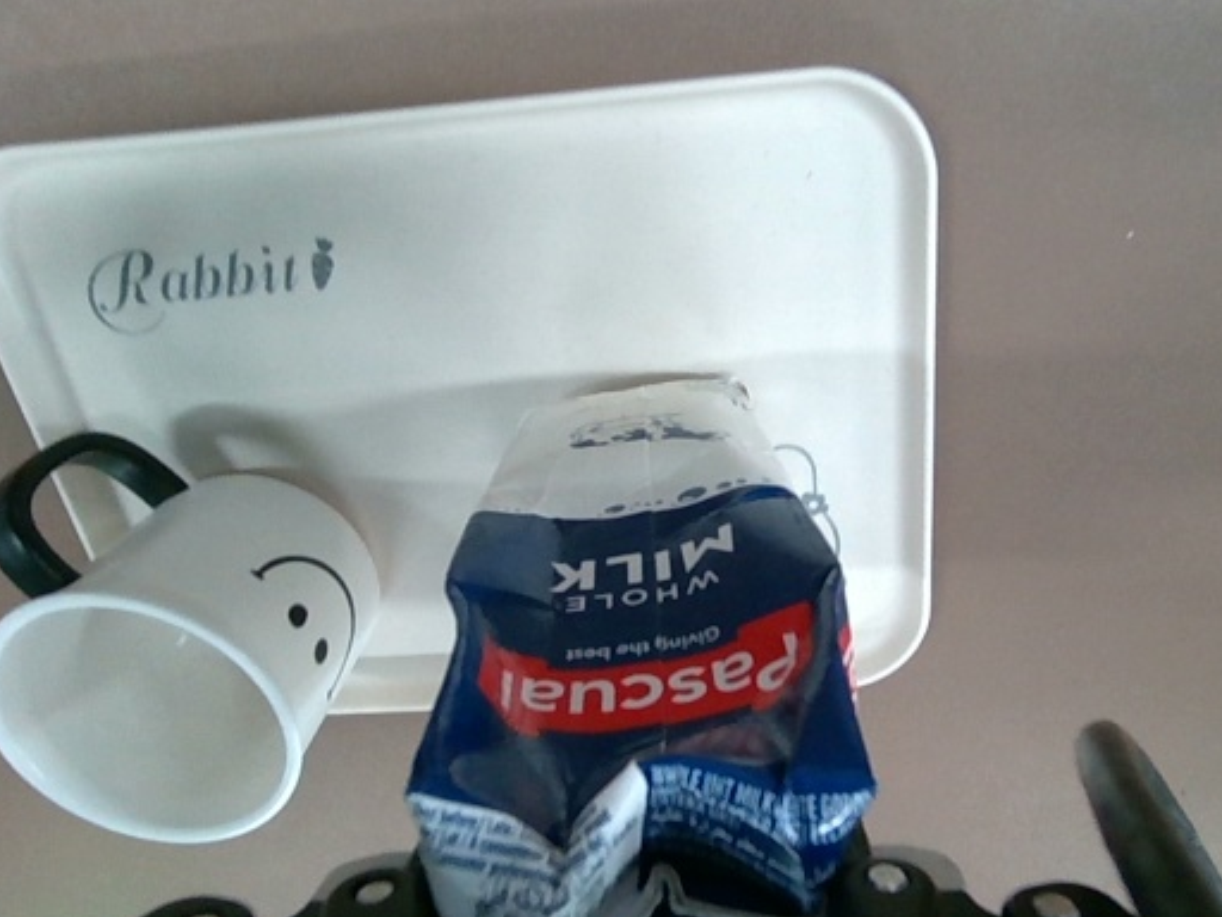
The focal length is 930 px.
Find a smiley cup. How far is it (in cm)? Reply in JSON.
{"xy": [170, 650], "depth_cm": 31.9}
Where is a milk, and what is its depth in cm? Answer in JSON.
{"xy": [640, 684], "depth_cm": 11.8}
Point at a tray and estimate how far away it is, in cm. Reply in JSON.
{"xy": [542, 242], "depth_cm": 29.1}
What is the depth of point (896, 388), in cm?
30.9
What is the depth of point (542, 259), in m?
0.29
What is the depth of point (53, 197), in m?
0.29
